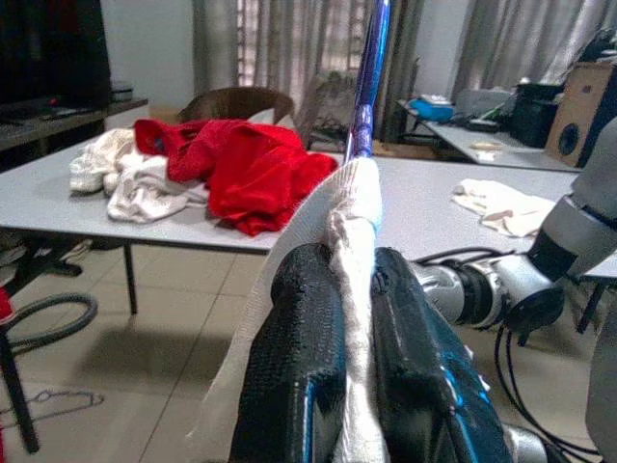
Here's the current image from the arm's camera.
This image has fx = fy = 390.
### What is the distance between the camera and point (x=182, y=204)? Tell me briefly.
Looking through the camera, point (x=182, y=204) is about 32.7 in away.

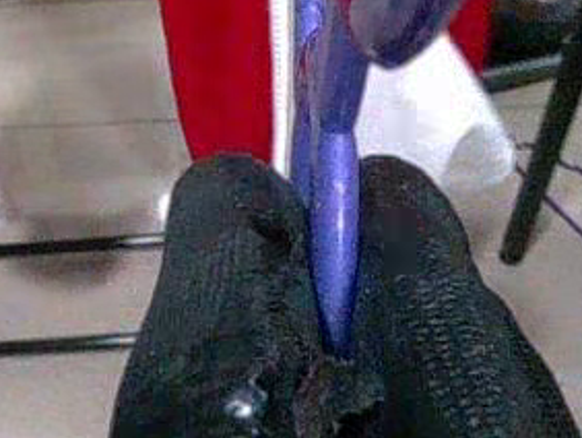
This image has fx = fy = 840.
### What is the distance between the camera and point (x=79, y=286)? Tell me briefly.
Looking through the camera, point (x=79, y=286) is about 39.3 in away.

